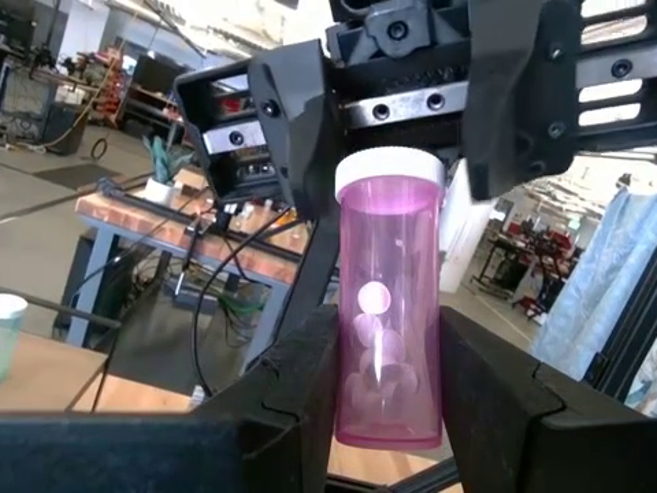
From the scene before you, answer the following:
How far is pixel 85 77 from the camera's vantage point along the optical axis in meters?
4.782

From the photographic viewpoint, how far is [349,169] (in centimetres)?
11.0

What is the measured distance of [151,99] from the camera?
499.0 centimetres

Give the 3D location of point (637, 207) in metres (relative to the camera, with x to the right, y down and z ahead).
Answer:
(1.908, -0.241, 2.624)

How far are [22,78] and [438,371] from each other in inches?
222.46

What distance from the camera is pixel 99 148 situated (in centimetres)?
507.8

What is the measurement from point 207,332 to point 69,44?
13.049 feet

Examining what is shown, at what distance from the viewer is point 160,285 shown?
2.512 meters

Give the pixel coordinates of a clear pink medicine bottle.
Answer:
[389, 308]

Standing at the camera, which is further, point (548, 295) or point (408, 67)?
point (548, 295)

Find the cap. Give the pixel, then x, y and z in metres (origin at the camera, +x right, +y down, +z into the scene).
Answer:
(390, 170), at (0.015, -0.018, 0.106)

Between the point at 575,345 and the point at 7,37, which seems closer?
the point at 575,345

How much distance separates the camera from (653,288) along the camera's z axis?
457mm

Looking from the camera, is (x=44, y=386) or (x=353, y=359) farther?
(x=44, y=386)

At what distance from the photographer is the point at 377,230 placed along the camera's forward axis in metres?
0.105

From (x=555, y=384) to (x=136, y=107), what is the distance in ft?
18.287

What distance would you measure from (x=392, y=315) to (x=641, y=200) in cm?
316.8

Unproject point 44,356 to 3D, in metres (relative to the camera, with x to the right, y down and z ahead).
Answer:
(-0.232, 0.090, 0.372)

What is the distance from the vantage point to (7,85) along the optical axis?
4.501 metres
